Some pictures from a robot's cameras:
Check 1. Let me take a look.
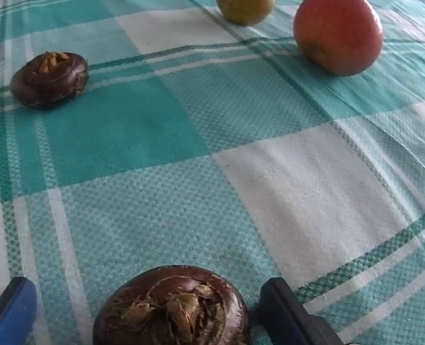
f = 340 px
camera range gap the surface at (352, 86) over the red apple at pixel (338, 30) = 3.2 cm
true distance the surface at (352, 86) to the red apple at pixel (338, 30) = 4.8 cm
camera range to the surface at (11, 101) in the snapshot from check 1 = 17.5 cm
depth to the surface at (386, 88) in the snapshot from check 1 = 24.5 cm
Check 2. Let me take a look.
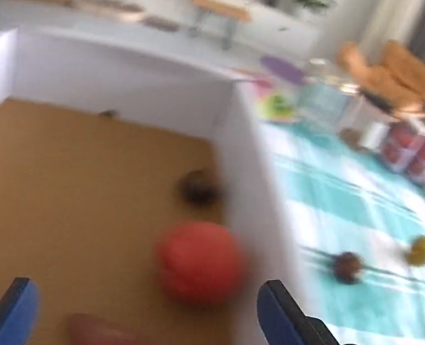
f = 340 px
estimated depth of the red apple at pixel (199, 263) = 23.8 cm
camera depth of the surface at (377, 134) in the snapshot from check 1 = 19.7 cm
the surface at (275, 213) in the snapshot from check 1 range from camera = 14.6 cm
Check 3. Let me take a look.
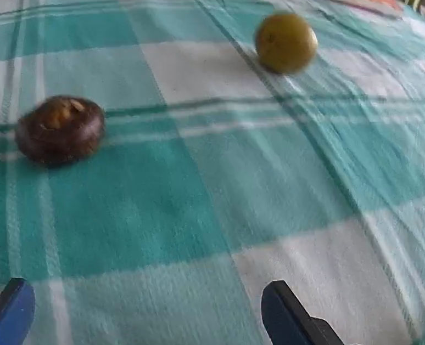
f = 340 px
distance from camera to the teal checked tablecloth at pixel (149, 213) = 15.1 cm
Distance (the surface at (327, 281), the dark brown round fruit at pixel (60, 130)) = 14.5 cm
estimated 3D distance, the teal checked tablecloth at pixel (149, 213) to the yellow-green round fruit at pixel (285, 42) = 16.3 cm
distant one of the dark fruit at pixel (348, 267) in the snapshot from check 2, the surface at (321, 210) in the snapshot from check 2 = The surface at (321, 210) in the snapshot from check 2
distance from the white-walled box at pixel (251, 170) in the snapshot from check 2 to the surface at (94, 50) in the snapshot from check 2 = 23.1 cm
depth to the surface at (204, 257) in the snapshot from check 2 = 24.1 cm
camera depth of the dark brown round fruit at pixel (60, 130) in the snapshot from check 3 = 14.8 cm
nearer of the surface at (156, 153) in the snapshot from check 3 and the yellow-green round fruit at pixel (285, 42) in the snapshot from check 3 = The surface at (156, 153) in the snapshot from check 3
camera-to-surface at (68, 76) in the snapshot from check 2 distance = 38.1 cm
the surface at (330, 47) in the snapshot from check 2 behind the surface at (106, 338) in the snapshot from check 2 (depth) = 267.7 cm
